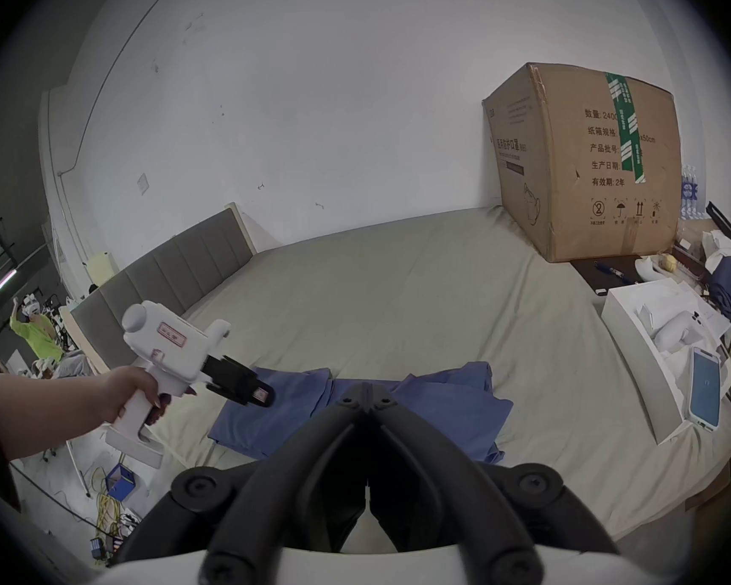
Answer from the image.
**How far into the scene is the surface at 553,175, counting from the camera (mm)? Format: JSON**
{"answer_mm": 398}

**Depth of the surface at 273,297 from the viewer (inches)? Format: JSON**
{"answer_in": 31.5}

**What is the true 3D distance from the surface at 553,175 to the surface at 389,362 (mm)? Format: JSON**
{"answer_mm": 548}

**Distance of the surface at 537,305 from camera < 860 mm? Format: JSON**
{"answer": true}

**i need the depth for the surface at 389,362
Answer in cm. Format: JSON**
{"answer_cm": 41.4}

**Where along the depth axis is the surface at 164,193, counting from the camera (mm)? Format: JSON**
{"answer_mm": 1446}

